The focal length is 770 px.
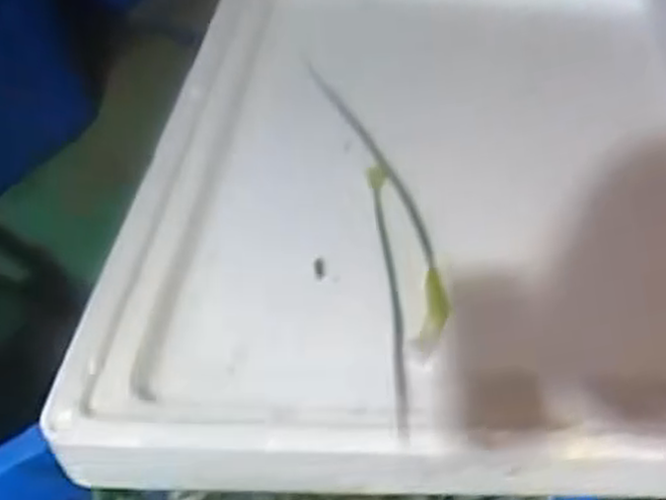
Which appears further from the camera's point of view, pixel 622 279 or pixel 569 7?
pixel 569 7

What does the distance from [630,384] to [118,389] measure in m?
0.289

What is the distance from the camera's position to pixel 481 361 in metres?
0.455

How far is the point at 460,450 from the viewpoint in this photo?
0.385 m

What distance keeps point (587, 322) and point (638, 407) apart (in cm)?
7.7

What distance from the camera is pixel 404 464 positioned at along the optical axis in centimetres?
39.1

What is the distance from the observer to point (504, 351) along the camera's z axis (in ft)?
1.524

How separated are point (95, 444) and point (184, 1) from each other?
1.068m

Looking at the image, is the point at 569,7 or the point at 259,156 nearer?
the point at 259,156

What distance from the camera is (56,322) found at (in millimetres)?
1056

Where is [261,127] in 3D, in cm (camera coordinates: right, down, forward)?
(-5.2, -9.6, 62.5)

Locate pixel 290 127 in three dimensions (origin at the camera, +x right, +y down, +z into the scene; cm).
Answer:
(-3.1, -9.7, 62.7)

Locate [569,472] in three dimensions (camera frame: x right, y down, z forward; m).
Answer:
(0.124, 0.118, 0.388)

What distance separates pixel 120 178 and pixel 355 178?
2.449ft

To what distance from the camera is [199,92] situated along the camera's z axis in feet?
2.050

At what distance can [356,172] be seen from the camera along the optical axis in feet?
1.901

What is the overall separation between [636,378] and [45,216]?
94.4 cm

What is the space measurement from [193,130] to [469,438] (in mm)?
330

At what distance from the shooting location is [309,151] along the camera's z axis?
0.599 meters

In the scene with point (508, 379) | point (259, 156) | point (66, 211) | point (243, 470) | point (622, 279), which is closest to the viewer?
point (243, 470)

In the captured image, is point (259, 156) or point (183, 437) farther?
point (259, 156)

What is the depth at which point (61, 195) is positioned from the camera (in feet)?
3.913

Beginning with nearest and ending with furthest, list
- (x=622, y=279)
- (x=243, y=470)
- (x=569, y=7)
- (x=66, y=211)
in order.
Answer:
(x=243, y=470)
(x=622, y=279)
(x=569, y=7)
(x=66, y=211)
